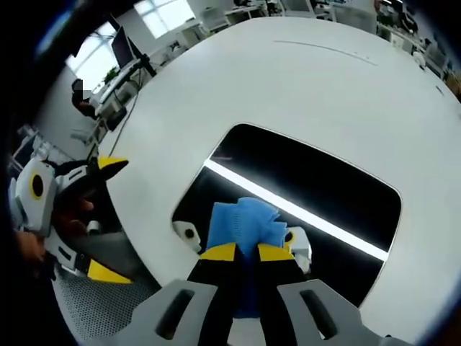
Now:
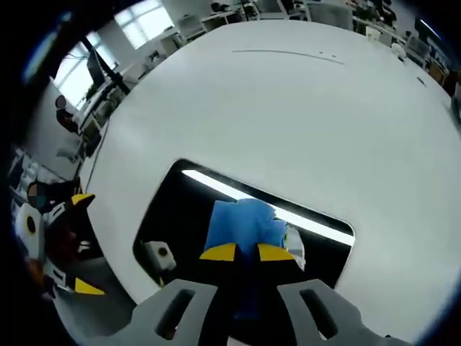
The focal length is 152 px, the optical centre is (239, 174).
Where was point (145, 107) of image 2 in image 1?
[184, 81]
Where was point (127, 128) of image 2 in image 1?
[162, 100]
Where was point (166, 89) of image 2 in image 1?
[207, 67]
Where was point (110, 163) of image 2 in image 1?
[141, 133]
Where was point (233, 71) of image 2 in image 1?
[281, 57]
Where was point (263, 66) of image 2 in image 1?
[309, 57]
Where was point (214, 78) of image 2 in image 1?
[262, 60]
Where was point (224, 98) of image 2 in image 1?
[278, 78]
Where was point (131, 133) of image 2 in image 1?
[169, 104]
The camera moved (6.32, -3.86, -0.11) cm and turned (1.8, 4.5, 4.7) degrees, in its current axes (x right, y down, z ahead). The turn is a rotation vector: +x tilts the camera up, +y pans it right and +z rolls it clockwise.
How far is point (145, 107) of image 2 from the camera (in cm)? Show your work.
Same point in image 1: (184, 81)
Lens distortion: too large to triangulate
Depth by eye ≈ 32.2 cm
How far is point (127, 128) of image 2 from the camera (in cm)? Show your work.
Same point in image 1: (162, 100)
Lens distortion: too large to triangulate
Depth by eye ≈ 30.9 cm
